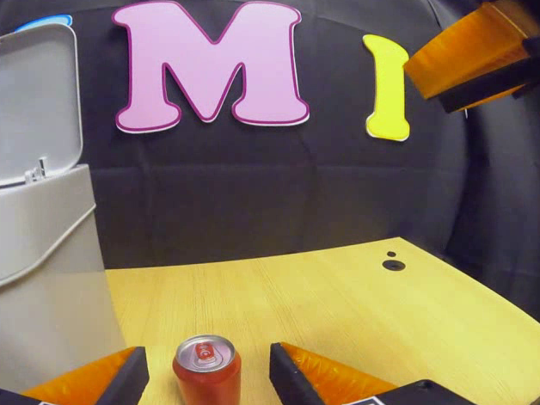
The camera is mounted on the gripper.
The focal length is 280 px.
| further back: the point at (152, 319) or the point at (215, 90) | The point at (215, 90). |
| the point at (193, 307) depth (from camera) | 43.6 cm. |
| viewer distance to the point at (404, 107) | 61.5 cm. |
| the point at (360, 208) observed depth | 66.9 cm. |
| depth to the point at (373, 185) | 65.7 cm. |
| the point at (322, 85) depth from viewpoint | 52.3 cm. |
